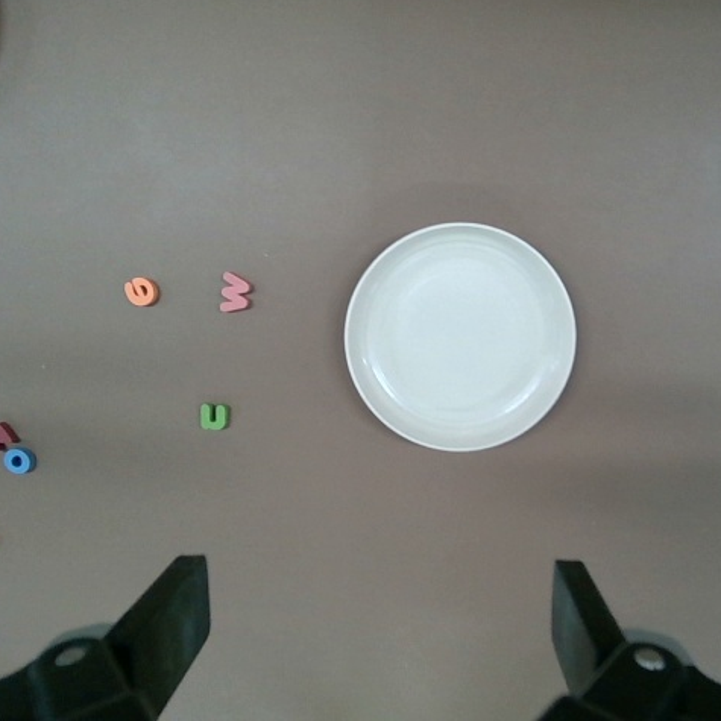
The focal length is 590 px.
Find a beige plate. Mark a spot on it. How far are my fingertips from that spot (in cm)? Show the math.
Where the fingertips would meet: pixel (385, 572), depth: about 16.4 cm
Beige plate: pixel (460, 337), depth: about 52.3 cm
Forward = object depth - fingertip depth = 52.3 - 16.4 = 35.9 cm
Right of the fingertips: about 4.3 cm
Down from the fingertips: about -7.9 cm
Straight-line distance = sqrt(forward^2 + right^2 + down^2) = sqrt(35.9^2 + 4.3^2 + (-7.9)^2) = 37.0 cm
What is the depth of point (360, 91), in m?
0.496
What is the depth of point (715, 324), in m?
0.518
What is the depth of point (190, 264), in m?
0.527
